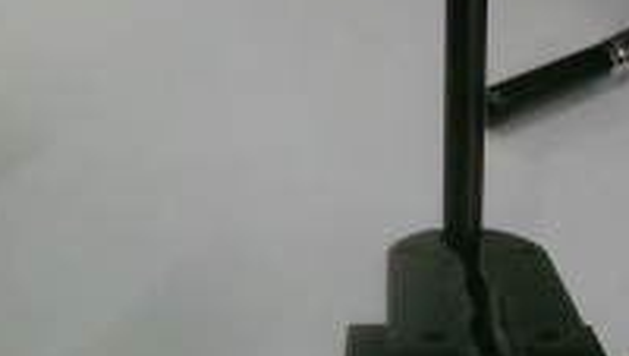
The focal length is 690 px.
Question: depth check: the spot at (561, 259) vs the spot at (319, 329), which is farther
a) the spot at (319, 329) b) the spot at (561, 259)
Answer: b

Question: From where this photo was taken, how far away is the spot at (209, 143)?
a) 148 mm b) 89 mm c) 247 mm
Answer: c

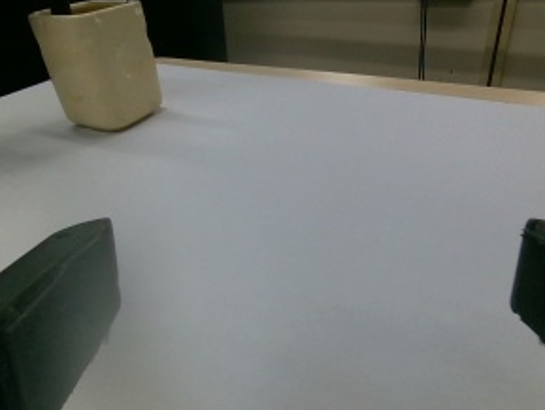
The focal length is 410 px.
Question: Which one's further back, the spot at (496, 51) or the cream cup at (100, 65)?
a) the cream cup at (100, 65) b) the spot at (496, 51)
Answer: b

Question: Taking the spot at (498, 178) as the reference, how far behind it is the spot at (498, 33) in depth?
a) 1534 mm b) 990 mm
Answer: b

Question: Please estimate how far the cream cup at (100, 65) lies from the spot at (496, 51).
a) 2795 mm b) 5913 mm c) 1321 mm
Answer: c

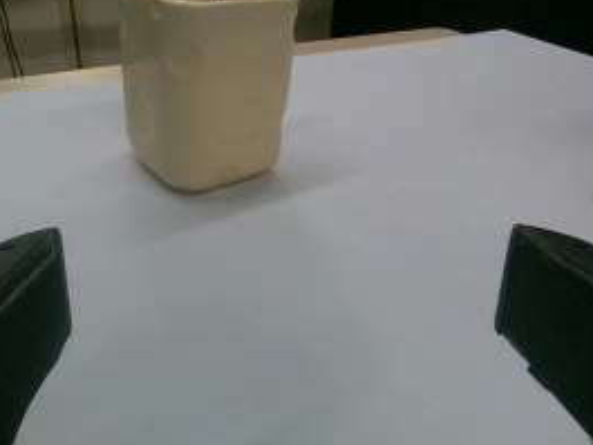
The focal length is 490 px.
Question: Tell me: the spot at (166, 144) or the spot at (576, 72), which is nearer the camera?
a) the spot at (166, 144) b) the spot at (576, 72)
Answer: a

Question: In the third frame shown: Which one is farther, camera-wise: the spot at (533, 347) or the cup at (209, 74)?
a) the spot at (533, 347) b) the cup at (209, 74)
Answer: b

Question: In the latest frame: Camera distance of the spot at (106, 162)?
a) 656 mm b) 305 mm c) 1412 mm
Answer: b

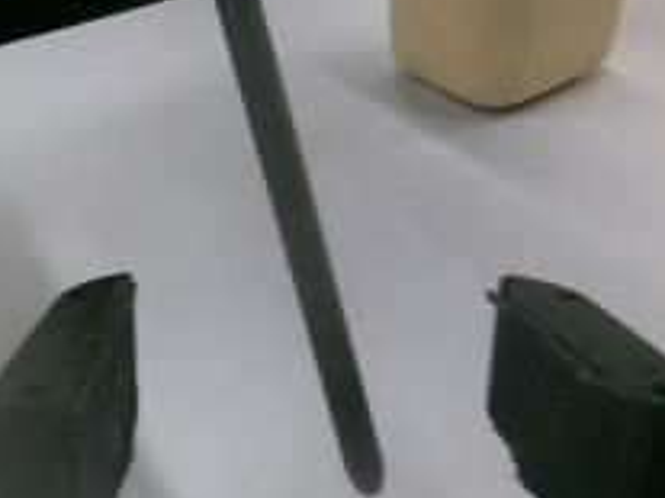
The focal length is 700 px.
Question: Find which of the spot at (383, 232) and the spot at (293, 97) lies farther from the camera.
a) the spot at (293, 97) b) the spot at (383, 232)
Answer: a

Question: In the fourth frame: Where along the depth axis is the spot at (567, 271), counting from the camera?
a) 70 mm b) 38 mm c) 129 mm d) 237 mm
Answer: d

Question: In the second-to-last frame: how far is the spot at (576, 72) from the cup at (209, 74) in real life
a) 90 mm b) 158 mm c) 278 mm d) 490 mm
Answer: d

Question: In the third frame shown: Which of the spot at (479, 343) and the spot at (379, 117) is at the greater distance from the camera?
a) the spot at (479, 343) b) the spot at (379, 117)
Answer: b

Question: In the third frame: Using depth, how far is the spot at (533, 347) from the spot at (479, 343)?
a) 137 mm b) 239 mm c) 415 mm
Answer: a

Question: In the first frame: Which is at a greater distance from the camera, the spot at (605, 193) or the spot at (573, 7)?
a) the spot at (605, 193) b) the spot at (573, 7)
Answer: b

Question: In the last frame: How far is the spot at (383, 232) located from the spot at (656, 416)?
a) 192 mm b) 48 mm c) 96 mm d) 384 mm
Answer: a

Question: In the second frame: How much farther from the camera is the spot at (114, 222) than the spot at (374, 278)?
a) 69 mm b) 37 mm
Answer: a

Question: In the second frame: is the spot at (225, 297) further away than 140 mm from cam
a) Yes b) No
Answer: a

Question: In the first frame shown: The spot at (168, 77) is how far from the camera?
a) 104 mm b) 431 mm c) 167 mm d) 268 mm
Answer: d

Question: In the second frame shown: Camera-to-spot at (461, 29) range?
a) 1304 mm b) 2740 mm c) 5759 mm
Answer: a

